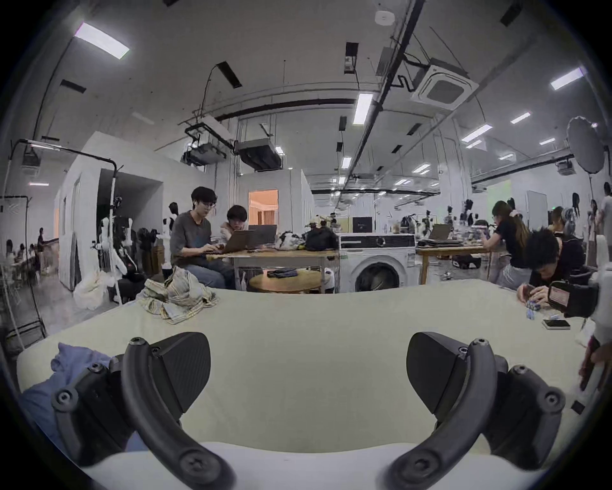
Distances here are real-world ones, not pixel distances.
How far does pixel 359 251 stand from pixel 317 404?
1.069 meters

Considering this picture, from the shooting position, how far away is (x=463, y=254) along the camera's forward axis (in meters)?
1.124

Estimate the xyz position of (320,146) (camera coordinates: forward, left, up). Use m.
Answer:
(6.921, -0.589, 4.190)

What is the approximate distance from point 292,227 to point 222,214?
240.6cm

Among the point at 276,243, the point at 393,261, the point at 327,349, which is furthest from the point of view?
the point at 276,243

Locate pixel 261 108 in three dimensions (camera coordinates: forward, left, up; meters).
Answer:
(3.196, 0.979, 3.034)

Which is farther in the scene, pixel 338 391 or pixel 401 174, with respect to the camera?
pixel 401 174

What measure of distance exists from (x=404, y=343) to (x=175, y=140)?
697.8 cm

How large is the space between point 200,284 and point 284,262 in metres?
0.696

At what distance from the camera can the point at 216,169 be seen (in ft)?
17.592

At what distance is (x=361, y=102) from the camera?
2.716 metres

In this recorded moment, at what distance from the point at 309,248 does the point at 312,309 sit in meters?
0.681

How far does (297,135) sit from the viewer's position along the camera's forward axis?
21.087 ft

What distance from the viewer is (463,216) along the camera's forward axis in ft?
9.971

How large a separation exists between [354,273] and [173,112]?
23.537 feet

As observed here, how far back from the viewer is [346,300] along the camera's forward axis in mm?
800

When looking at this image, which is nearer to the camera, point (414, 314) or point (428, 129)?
point (414, 314)

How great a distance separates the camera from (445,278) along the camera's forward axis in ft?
8.404

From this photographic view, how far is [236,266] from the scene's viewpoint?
152.3 centimetres

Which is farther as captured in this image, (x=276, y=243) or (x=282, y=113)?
(x=282, y=113)

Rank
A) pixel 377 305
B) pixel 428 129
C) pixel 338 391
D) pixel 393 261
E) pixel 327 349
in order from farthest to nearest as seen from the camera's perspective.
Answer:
pixel 428 129, pixel 393 261, pixel 377 305, pixel 327 349, pixel 338 391

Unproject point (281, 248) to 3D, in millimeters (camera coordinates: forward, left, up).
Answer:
(1384, 186, -25)

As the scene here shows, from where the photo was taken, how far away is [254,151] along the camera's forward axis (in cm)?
466.3
